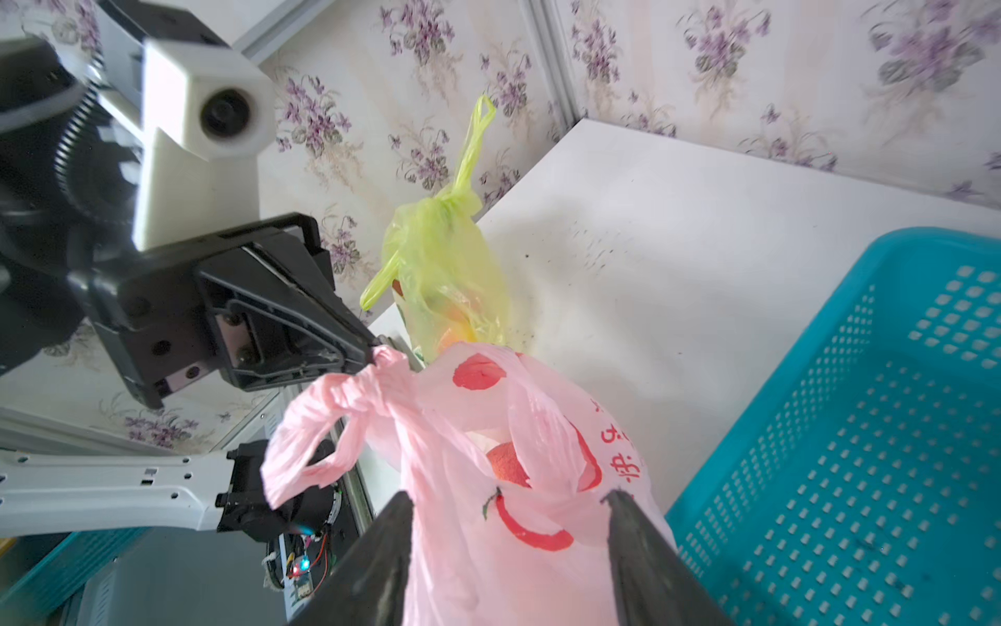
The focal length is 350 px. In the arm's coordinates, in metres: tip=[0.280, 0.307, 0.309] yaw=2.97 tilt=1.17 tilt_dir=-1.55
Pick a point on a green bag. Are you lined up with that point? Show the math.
Green bag: pixel (440, 260)
Spot straight below the gripper: (646, 580)
Error right in the image ≈ -0.154 m
Error up in the image ≈ 0.289 m
Image right, in the arm's axes = (cos(yaw), sin(yaw)) = (cos(2.97), sin(2.97)) = (-0.985, 0.171)
Image up, in the arm's axes = (-sin(yaw), cos(yaw)) = (-0.171, -0.985)
Move = error right · image right + error up · image up = -0.154 · (-0.985, 0.171) + 0.289 · (-0.171, -0.985) = (0.102, -0.311) m
Goal = tip + move = (0.280, 0.307) + (0.102, -0.311) = (0.382, -0.004) m
Distance to move = √(0.102² + (-0.311)²) = 0.327 m
Lined up (within 0.02 m)? 0.327 ≥ 0.02, so no
